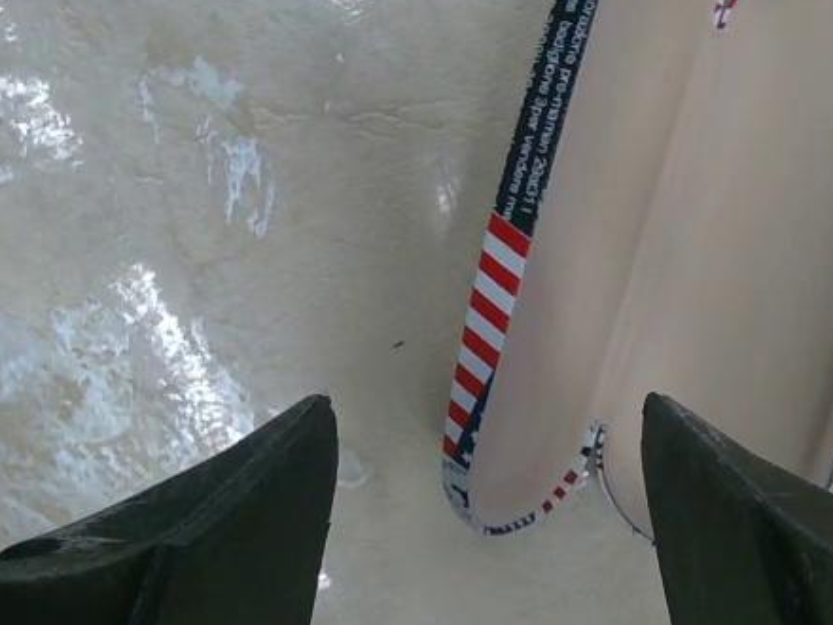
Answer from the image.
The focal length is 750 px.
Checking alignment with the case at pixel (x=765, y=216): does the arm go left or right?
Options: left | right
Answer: right
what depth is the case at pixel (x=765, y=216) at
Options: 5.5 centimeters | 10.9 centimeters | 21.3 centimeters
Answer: 21.3 centimeters
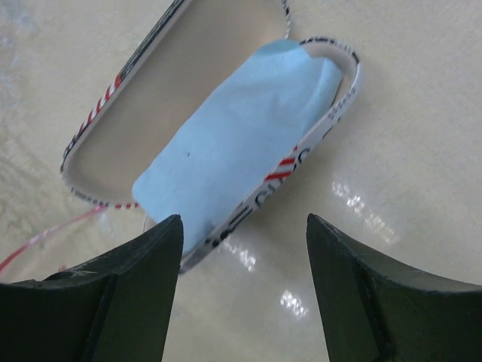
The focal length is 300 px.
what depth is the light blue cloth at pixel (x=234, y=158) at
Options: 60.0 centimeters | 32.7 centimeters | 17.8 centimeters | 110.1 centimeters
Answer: 17.8 centimeters
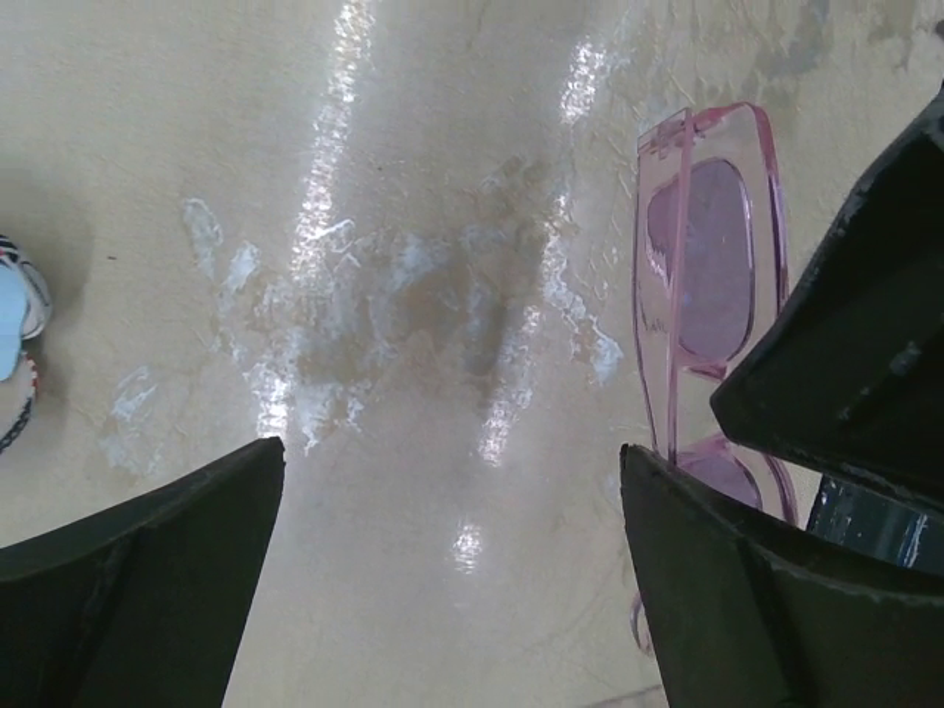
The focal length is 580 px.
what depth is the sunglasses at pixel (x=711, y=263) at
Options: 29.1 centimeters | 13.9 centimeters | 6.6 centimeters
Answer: 13.9 centimeters
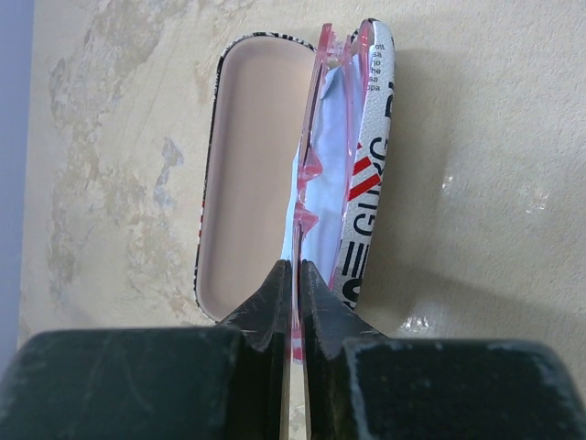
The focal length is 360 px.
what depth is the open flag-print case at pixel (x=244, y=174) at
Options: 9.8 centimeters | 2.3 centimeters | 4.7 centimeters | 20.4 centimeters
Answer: 20.4 centimeters
